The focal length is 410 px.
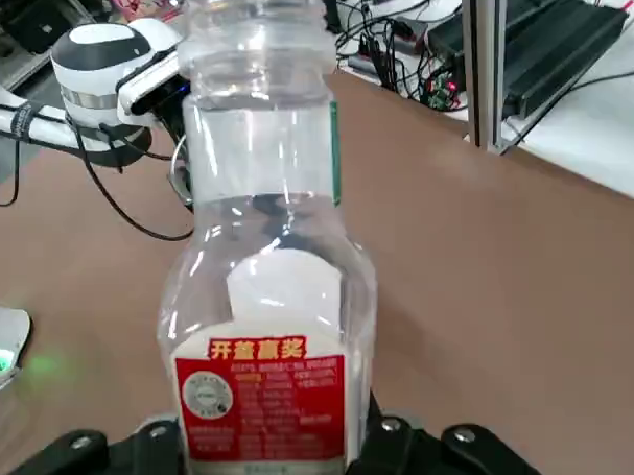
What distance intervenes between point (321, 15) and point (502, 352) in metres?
0.556

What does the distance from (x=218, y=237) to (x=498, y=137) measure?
0.709 meters

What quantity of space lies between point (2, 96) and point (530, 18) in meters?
0.895

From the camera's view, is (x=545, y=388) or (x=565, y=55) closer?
(x=545, y=388)

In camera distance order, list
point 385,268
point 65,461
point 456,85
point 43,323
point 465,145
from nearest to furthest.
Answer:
point 65,461
point 385,268
point 465,145
point 456,85
point 43,323

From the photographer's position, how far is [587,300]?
0.547 metres

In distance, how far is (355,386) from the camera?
0.099 metres

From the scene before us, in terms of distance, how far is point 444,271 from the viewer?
635 mm

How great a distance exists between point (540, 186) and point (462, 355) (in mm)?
304

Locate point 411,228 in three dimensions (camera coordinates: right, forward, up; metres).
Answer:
(0.161, 0.695, 0.016)

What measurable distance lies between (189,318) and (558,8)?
92.4 centimetres

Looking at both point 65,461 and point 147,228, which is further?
point 147,228

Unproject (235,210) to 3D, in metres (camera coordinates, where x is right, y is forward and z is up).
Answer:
(-0.021, 0.102, 0.007)

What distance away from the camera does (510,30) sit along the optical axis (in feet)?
2.523

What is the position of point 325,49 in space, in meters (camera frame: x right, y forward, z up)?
(0.002, 0.103, 0.048)

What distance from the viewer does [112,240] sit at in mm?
950

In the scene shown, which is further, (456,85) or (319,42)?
(456,85)

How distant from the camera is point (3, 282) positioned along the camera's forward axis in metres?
1.020

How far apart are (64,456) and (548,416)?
560 millimetres

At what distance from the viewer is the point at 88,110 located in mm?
478

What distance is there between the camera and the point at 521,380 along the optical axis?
20.73 inches

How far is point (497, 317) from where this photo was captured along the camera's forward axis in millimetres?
575

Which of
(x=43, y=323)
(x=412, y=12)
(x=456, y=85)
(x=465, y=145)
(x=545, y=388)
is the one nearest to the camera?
(x=545, y=388)
